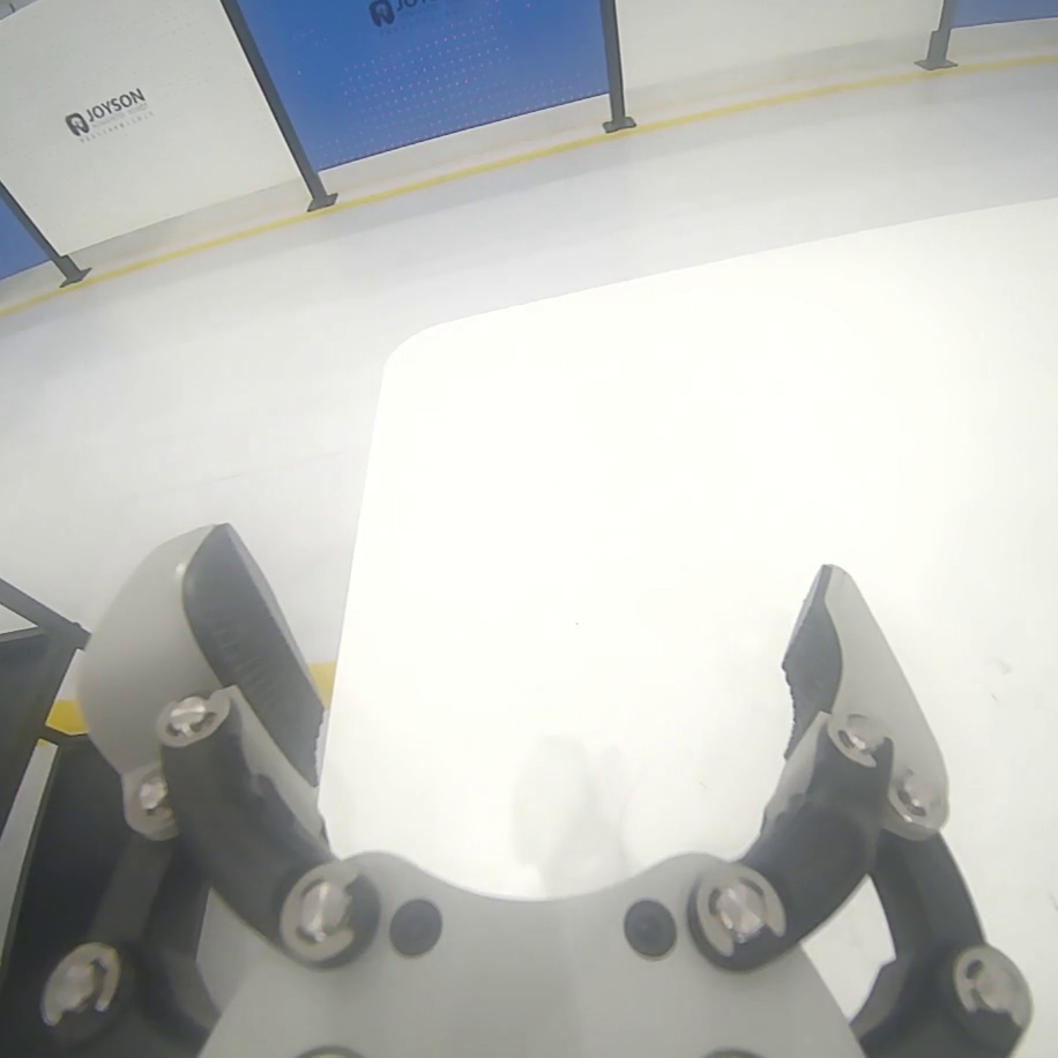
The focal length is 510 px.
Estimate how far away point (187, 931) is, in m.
0.074
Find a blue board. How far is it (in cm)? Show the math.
Pixel: (386, 43)
Opposite edges: (260, 51), (603, 51)
Size in pixels = 603 - 260 = 343 px
Actual size ≈ 128.5 cm
Distance = focal length × actual size / size in pixels = 510 × 128.5 / 343 = 191.1 cm
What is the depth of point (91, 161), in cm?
225.2
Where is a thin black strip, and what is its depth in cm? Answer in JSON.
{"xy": [243, 38], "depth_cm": 191.5}
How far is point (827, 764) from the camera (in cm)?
7.8
